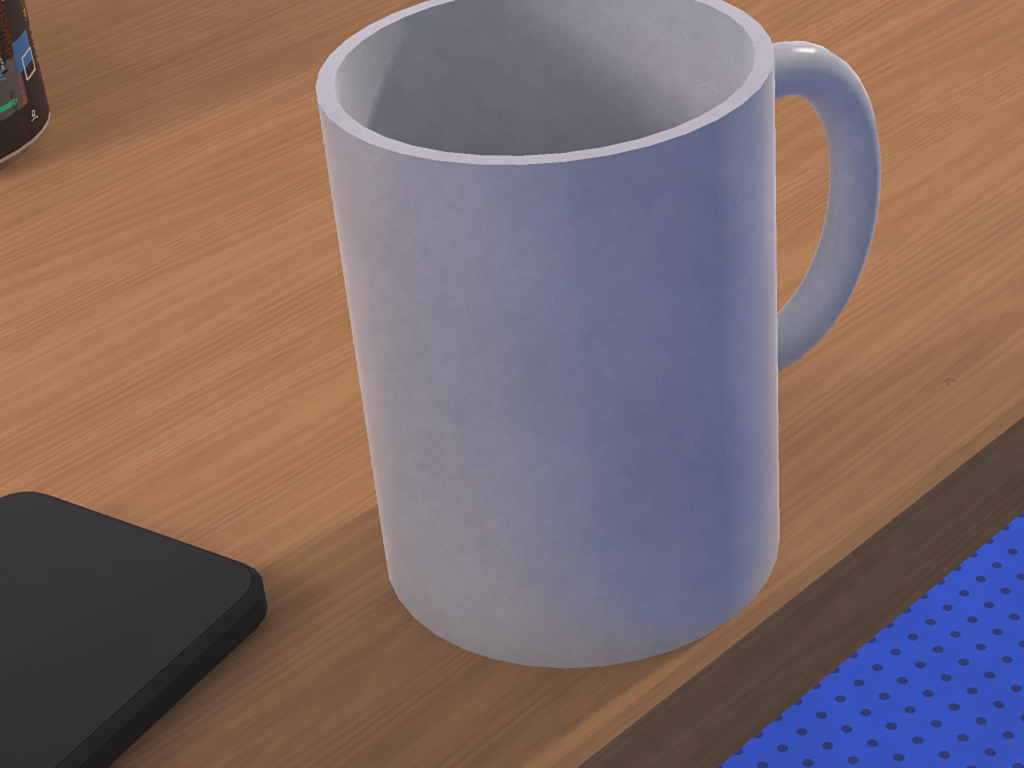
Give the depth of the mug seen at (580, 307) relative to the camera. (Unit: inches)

I'd estimate 11.8 inches.

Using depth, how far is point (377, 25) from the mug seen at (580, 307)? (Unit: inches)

Close to 2.8 inches.

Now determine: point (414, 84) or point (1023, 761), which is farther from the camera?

Point (1023, 761), it's more distant.

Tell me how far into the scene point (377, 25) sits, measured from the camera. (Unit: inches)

Its depth is about 13.3 inches.

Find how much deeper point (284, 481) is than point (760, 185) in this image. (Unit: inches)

Close to 3.3 inches.

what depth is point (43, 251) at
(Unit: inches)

I'd say 19.3 inches.

